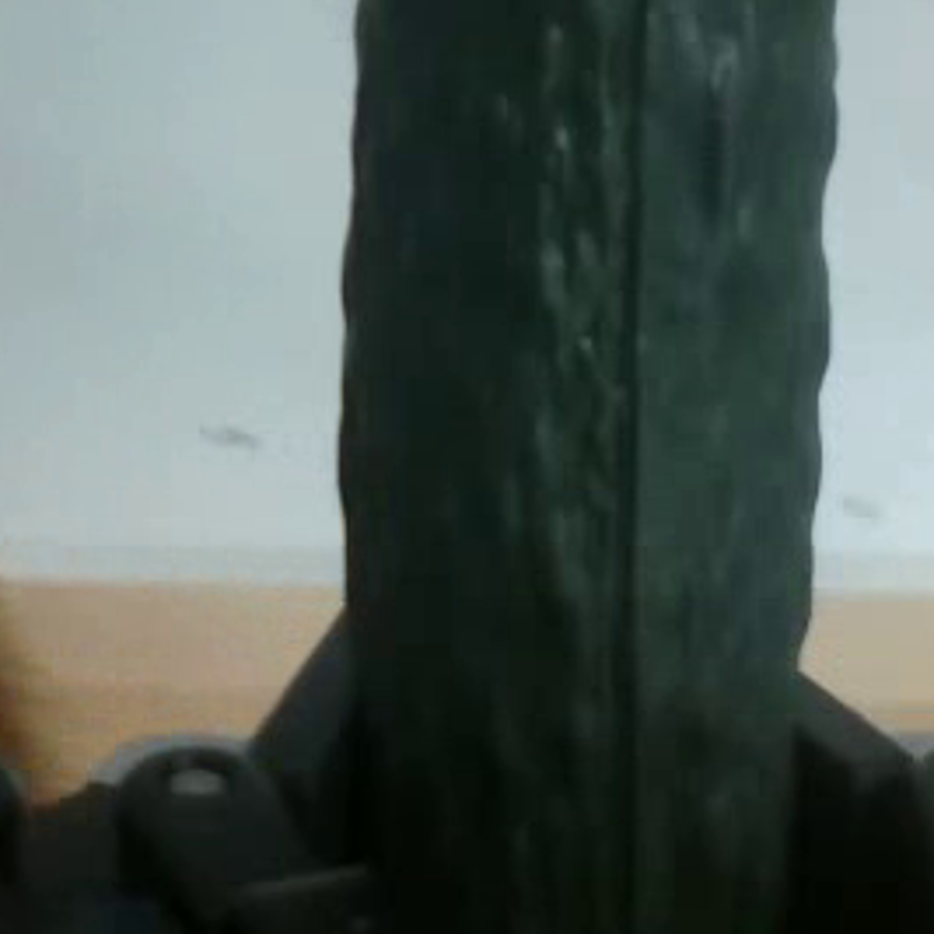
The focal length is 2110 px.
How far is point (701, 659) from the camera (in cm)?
13.1
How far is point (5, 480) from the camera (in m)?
0.411
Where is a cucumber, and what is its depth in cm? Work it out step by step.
Pixel: (610, 222)
Opposite edges: (349, 224), (824, 259)
Span in the image = √((824 − 349)² + (259 − 224)²) = 476 px
True span ≈ 3.0 cm
Distance = focal length × true span / span in the image = 2110 × 3.0 / 476 = 13.3 cm
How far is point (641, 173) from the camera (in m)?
0.128
